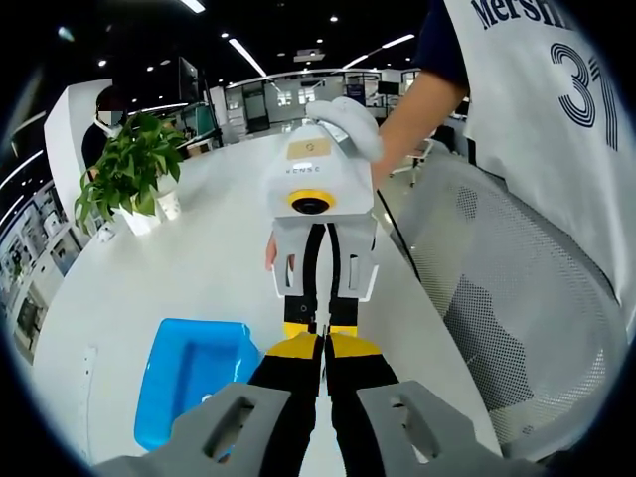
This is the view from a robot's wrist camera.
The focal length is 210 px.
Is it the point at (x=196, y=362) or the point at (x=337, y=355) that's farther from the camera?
The point at (x=196, y=362) is further away.
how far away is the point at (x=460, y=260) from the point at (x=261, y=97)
Best guess: 610.3 centimetres.
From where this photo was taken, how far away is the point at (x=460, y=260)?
Looks like 24.4 centimetres.
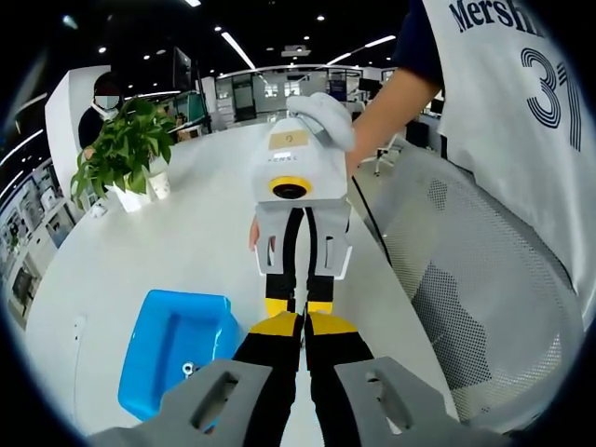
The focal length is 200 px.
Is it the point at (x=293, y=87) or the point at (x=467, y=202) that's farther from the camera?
The point at (x=293, y=87) is further away.
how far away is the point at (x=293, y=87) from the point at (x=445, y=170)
Best guess: 597.3 centimetres.
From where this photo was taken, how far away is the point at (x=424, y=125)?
Looks like 288.8 centimetres.
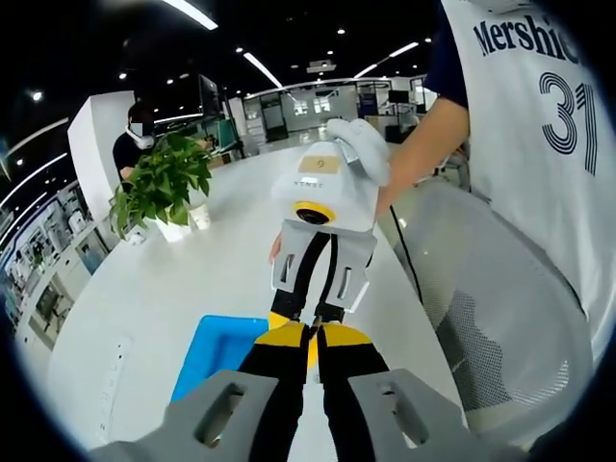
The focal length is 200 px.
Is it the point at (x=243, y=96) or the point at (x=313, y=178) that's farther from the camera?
The point at (x=243, y=96) is further away.
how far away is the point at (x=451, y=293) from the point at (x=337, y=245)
Best guess: 23.1 centimetres.
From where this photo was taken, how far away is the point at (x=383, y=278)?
Looks like 33.4 centimetres.
